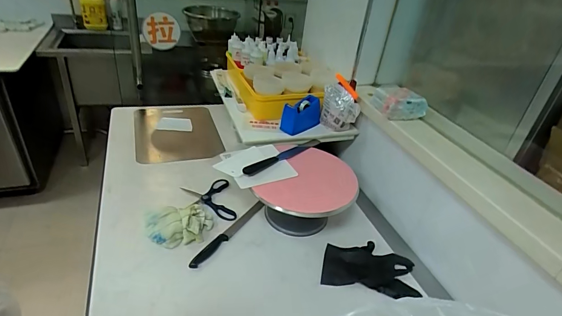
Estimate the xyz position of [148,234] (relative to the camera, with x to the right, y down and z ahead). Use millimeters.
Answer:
(-316, 183, 817)

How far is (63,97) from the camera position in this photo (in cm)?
222.1

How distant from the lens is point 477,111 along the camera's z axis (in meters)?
1.187

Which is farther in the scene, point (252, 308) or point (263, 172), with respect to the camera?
point (263, 172)

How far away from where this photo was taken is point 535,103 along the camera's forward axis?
769 mm

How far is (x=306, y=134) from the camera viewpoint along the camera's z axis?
104.8 centimetres

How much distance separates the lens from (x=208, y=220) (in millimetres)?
883

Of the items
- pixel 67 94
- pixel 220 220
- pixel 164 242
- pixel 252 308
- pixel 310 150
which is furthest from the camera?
pixel 67 94

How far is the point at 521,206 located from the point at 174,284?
2.479ft

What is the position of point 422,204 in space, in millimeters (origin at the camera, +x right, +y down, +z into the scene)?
(389, 127, 937)

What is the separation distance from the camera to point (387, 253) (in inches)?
34.46

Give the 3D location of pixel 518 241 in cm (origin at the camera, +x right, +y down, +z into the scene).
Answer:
(43.2, 15.2, 62.2)

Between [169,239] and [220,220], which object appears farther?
[220,220]

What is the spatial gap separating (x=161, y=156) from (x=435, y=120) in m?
0.888

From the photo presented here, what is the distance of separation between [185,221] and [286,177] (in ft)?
0.892

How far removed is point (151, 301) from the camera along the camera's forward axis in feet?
2.365

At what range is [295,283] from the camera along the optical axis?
2.549 feet

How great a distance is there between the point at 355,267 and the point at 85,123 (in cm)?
226.3

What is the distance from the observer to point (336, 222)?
954 millimetres

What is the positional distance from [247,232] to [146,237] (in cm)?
24.5

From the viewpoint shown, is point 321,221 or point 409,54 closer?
point 321,221

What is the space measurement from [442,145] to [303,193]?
0.368 metres

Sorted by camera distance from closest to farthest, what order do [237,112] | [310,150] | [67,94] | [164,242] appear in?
[164,242] → [310,150] → [237,112] → [67,94]
